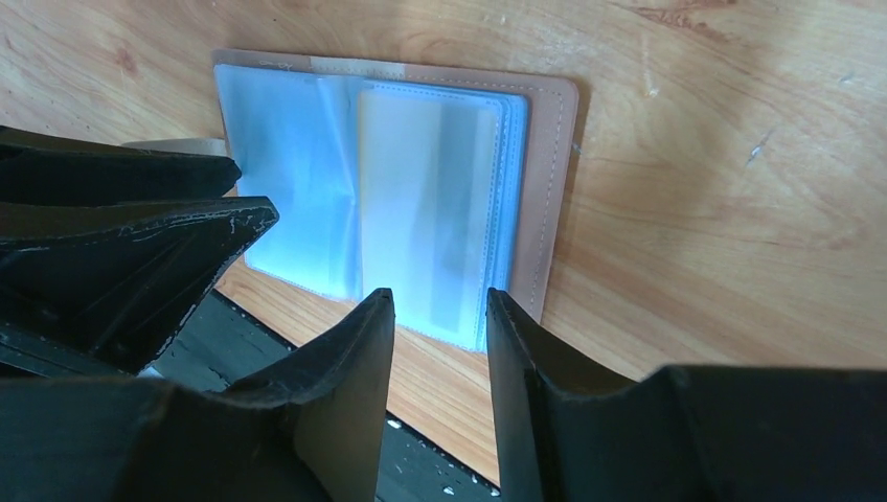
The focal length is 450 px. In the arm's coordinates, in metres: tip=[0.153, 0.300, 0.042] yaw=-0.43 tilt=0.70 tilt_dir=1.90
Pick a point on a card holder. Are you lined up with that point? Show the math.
Card holder: at (383, 161)
Going straight down, the gripper lands at: (453, 276)
Error right in the image ~ -0.027 m
Error up in the image ~ 0.040 m
Image right, in the arm's axes = (cos(yaw), sin(yaw)) = (cos(-0.43), sin(-0.43)) = (0.909, -0.417)
Image up, in the arm's axes = (-sin(yaw), cos(yaw)) = (0.417, 0.909)
Move = error right * image right + error up * image up = -0.027 * (0.909, -0.417) + 0.040 * (0.417, 0.909) = (-0.008, 0.048) m
New position = tip + move = (0.153, 0.300) + (-0.008, 0.048) = (0.145, 0.348) m
Length of the move = sqrt((-0.008)**2 + 0.048**2) = 0.049 m
Lined up (within 0.02 m)? 0.049 >= 0.02, so no
